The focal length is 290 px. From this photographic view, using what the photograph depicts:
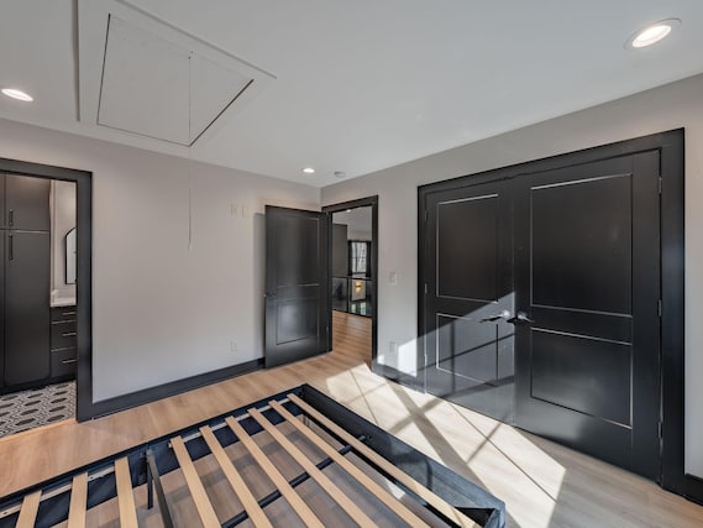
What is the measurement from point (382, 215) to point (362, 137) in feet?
3.34

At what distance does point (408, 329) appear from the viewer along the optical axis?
309 cm

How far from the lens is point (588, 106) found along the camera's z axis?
1.94 metres

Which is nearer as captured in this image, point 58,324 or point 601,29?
point 601,29

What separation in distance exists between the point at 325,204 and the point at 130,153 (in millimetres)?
2186

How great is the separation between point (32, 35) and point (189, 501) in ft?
8.12

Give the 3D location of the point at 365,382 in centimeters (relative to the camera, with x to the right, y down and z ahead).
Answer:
(15, 129, 314)

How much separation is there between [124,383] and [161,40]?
8.95 feet

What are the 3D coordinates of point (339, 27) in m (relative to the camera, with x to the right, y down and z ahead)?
(-0.05, -1.08, 1.32)

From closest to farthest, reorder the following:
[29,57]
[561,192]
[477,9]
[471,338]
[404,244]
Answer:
[477,9] < [29,57] < [561,192] < [471,338] < [404,244]

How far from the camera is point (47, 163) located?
2301mm

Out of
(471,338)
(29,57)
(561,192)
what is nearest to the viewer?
(29,57)

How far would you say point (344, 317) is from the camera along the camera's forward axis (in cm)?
682

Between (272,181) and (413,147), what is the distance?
1854mm

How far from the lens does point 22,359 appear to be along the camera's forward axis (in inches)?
116

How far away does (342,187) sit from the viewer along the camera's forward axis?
381cm

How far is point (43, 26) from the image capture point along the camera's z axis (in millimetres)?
1322

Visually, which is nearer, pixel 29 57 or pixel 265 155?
pixel 29 57

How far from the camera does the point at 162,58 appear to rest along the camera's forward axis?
4.99ft

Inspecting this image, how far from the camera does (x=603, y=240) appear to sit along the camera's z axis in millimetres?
1896

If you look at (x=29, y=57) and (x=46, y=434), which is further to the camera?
(x=46, y=434)

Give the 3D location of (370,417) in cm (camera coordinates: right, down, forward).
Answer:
(16, 130, 245)

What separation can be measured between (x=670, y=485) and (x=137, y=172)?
177 inches
